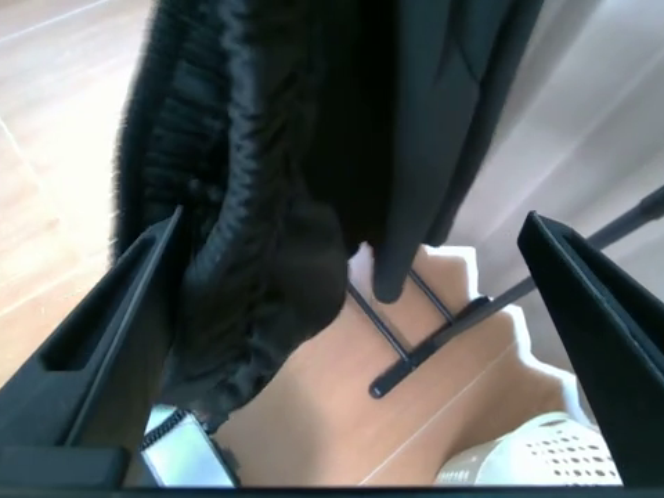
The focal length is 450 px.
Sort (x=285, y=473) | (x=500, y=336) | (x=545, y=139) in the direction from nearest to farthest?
1. (x=545, y=139)
2. (x=285, y=473)
3. (x=500, y=336)

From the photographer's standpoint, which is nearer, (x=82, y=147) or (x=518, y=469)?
(x=518, y=469)

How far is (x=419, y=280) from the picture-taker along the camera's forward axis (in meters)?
1.25

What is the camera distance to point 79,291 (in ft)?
3.67

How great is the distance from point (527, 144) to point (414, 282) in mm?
528

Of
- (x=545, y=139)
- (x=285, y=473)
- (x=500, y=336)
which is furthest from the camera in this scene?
(x=500, y=336)

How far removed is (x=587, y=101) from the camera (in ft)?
2.33

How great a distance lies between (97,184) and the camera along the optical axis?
1.25 metres

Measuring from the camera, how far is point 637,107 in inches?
26.34

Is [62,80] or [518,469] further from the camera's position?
[62,80]

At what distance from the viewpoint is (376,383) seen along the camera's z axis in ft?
3.64

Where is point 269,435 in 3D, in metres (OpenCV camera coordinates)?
(-0.147, 0.432, 1.042)

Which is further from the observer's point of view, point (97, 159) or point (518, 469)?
point (97, 159)

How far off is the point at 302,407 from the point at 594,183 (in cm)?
77.9

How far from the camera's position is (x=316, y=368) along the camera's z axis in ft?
3.67

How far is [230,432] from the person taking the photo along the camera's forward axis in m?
1.03

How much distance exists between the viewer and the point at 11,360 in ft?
3.38

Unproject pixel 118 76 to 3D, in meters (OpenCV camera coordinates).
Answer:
(-0.682, -0.549, 1.410)

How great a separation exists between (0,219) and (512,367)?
1411 millimetres

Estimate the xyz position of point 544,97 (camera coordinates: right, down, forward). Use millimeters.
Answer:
(340, -243, 723)

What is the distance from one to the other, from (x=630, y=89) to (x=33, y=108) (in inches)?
58.48

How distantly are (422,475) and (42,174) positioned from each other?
127.6cm

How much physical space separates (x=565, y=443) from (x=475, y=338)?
14.80 inches
